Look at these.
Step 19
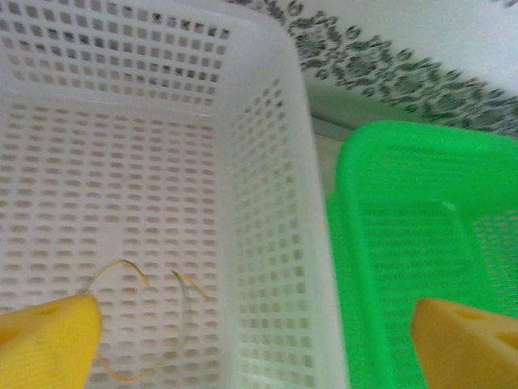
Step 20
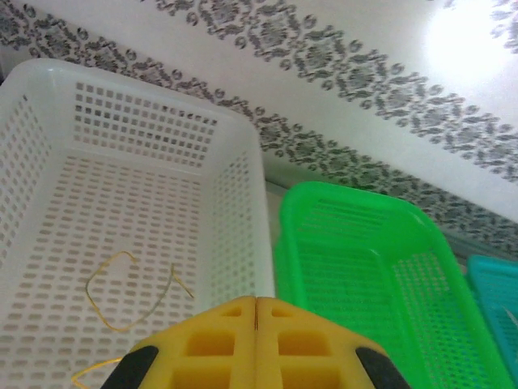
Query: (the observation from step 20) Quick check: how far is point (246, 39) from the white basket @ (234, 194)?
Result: roughly 181 millimeters
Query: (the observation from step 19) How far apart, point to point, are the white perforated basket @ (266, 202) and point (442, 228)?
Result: roughly 255 millimeters
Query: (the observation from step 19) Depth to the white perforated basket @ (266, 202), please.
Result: About 238 millimeters from the camera.
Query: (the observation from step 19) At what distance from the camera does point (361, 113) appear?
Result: I'd say 388 millimeters.
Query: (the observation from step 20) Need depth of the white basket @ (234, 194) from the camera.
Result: It's about 377 millimeters away.
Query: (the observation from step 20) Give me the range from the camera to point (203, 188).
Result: 443 millimeters or so.
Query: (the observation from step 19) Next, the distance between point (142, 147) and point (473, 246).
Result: The distance is about 380 millimeters.
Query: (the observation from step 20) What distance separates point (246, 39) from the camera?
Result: Point (246, 39) sits about 368 millimeters away.
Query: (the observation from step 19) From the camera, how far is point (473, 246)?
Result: I'd say 369 millimeters.
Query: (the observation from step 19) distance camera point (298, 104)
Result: Estimated at 231 millimeters.
